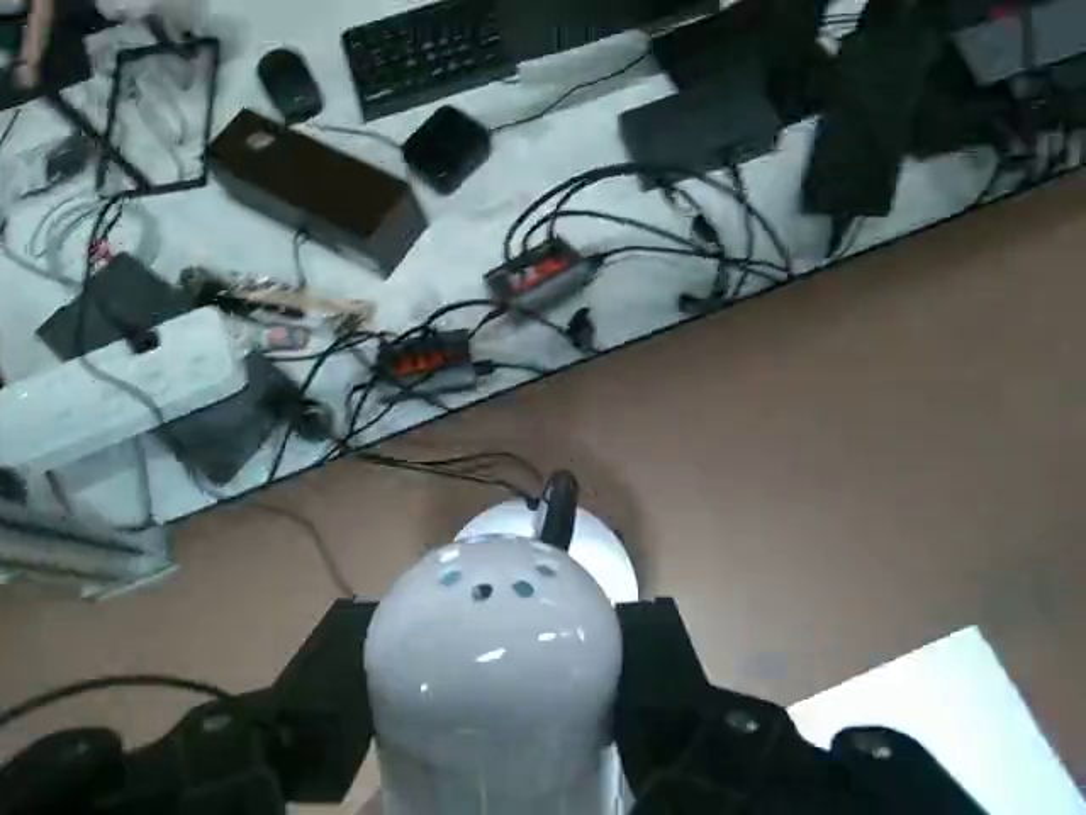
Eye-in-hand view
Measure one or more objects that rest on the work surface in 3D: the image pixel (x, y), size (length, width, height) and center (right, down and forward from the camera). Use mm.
- brown rectangular box: [347, 204]; [223, 84, 68]; [-231, -213, 676] mm

